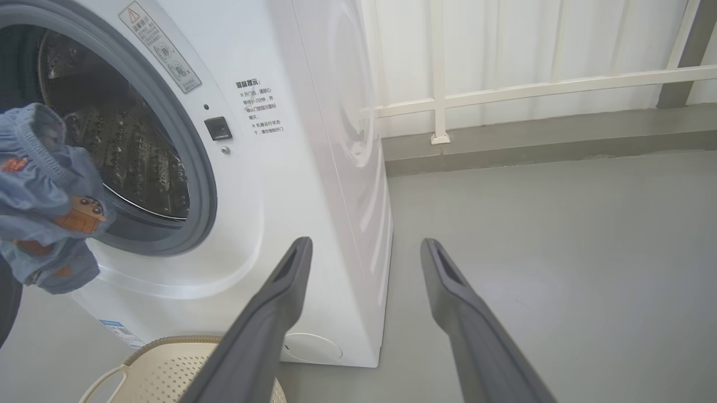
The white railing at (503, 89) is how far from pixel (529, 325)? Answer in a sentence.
It's about 881 mm.
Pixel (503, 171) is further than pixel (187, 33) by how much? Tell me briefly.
By about 791 mm.
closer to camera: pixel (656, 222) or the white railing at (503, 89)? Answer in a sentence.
That would be pixel (656, 222).
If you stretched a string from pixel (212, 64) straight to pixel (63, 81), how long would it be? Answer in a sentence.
My estimate is 416 mm.
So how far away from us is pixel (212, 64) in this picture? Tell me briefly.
Depth: 224 mm.
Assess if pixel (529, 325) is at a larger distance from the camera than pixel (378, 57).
no
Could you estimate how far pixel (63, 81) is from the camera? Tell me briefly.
Maybe 416 mm.
